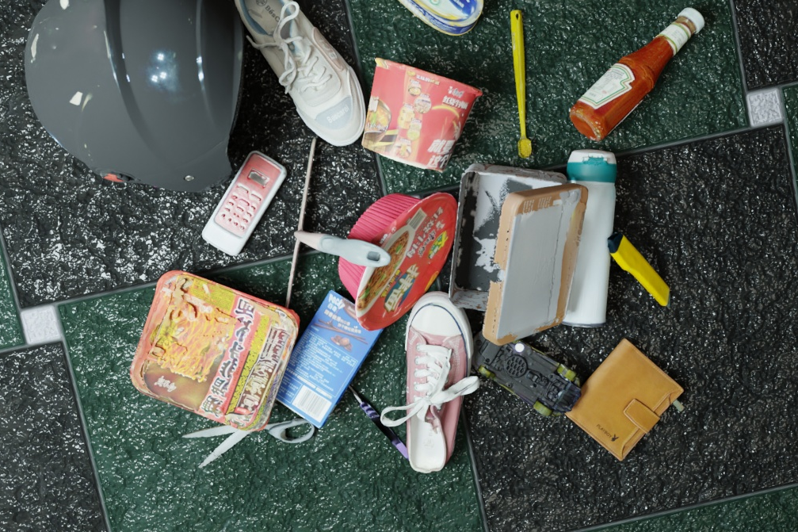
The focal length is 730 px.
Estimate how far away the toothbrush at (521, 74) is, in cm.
94.5
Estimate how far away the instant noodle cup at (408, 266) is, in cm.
89.1
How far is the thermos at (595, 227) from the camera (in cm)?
93.8
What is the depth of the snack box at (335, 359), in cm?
94.1
